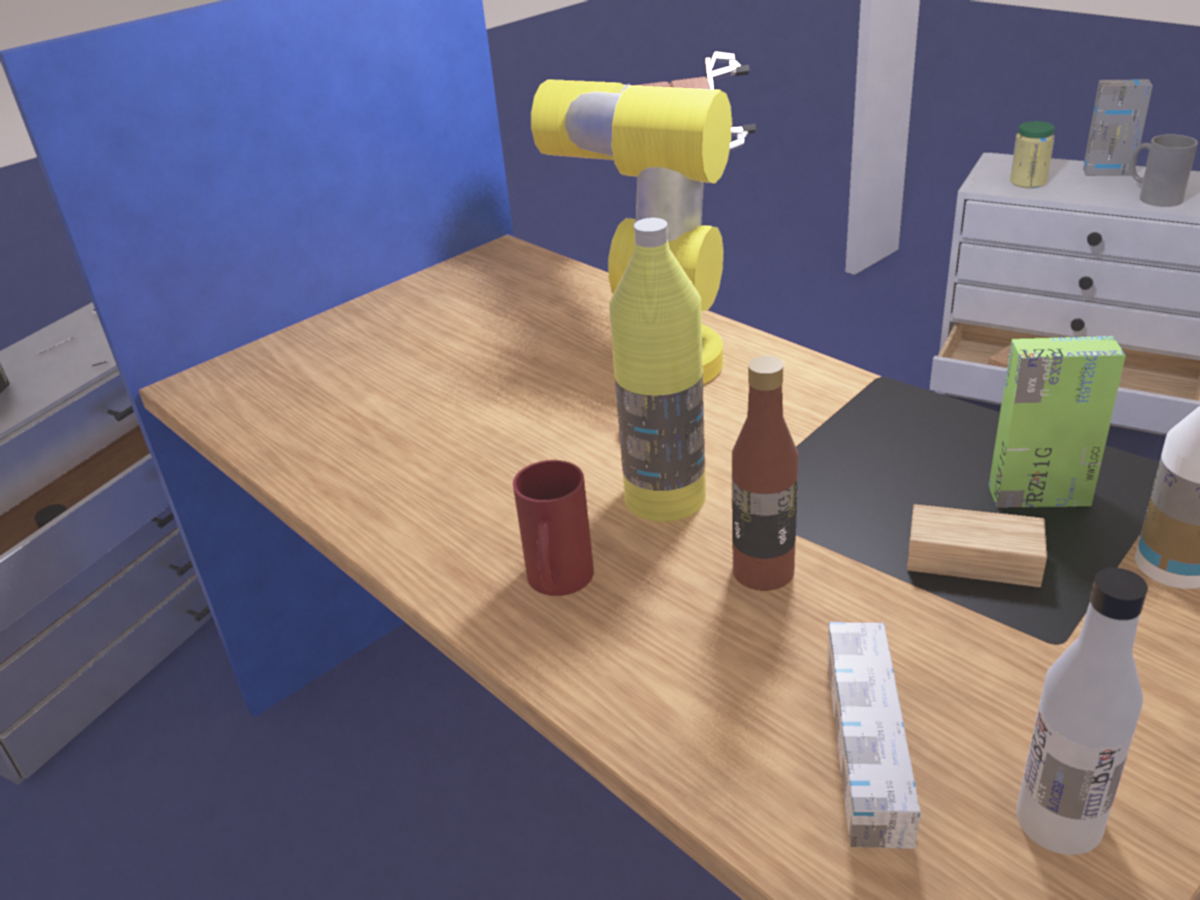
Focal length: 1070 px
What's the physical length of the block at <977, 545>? approx. 119 mm
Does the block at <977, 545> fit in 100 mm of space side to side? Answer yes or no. yes
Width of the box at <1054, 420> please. approx. 102 mm
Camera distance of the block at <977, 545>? approx. 988 mm
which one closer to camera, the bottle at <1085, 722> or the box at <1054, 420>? the bottle
